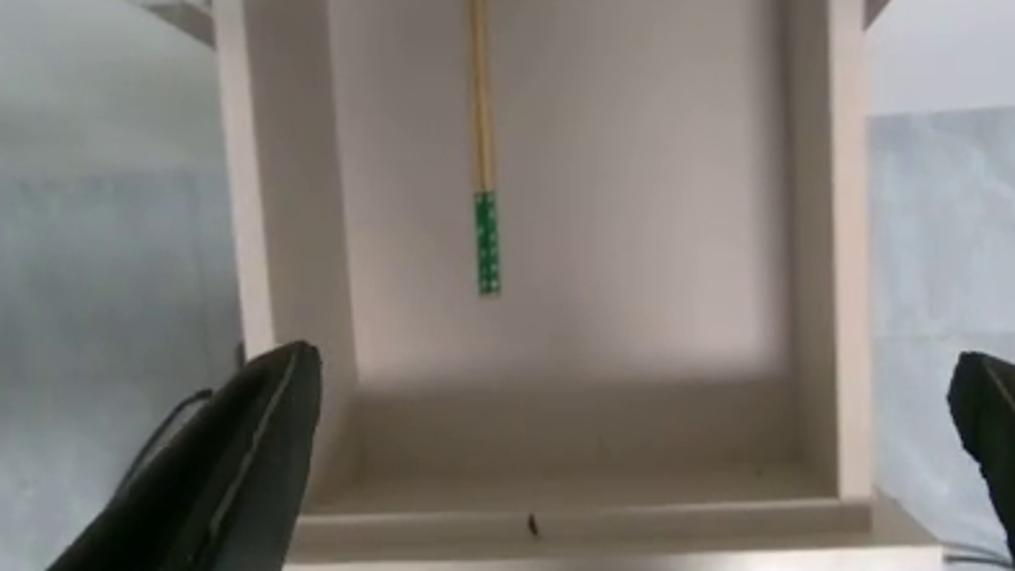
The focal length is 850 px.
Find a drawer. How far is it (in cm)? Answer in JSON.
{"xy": [597, 425], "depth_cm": 62.8}
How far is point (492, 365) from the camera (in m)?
0.628
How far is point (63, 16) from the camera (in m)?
0.421
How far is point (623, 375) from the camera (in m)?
0.623
